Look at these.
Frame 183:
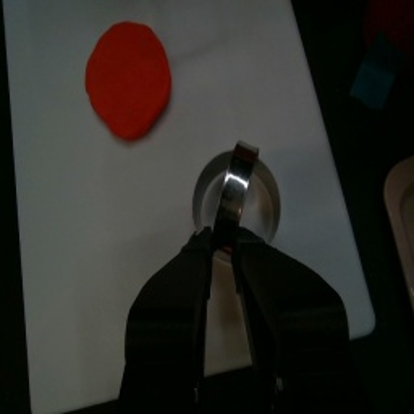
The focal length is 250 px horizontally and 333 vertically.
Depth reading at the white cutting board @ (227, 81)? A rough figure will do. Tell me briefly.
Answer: The camera is 0.22 metres from the white cutting board @ (227, 81).
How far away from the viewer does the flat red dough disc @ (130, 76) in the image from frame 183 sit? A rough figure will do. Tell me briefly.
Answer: I'd say 0.22 metres.
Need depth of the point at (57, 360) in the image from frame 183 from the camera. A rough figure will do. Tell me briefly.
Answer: I'd say 0.21 metres.
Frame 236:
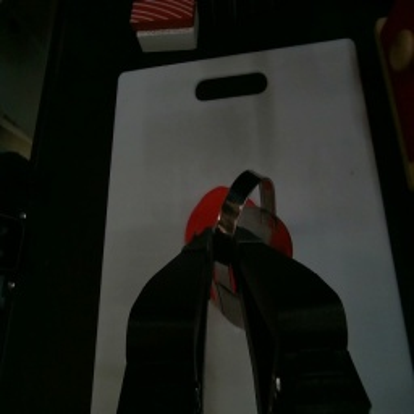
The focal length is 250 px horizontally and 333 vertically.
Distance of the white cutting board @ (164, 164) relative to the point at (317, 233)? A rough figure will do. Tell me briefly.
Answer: Roughly 0.17 metres in a straight line.
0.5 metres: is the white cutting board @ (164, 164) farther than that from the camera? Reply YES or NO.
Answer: NO
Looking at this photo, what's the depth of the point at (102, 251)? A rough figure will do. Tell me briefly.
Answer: I'd estimate 0.27 metres.
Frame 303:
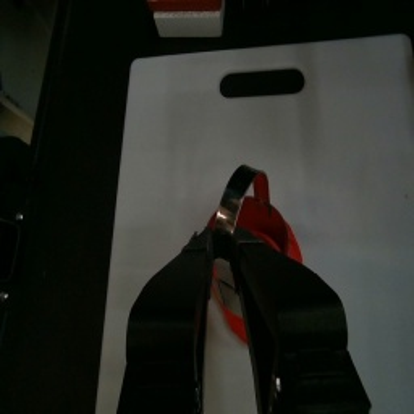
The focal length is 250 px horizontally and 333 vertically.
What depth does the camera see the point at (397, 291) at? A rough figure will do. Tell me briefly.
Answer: Its depth is about 0.20 metres.
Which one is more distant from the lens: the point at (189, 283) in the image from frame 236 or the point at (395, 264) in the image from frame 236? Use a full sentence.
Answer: I think the point at (395, 264) in the image from frame 236.
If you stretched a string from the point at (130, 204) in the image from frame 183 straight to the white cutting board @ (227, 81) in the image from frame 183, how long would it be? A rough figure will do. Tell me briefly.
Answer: Estimated: 0.12 metres.
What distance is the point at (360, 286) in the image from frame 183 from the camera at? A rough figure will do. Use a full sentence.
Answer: The camera is 0.17 metres from the point at (360, 286) in the image from frame 183.
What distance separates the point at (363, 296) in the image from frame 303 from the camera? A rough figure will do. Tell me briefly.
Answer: Roughly 0.20 metres.
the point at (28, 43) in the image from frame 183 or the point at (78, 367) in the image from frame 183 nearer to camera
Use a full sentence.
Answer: The point at (78, 367) in the image from frame 183 is closer to the camera.
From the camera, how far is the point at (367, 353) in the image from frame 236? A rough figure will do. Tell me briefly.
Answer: Approximately 0.21 metres.
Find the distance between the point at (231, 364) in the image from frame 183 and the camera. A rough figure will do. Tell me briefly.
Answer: Roughly 0.18 metres.
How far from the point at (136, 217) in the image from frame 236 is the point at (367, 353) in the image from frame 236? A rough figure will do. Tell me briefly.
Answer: ~0.24 metres
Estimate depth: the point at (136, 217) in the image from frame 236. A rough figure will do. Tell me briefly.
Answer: The depth is 0.28 metres.
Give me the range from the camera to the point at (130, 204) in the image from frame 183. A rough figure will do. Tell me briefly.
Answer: About 0.22 metres from the camera.
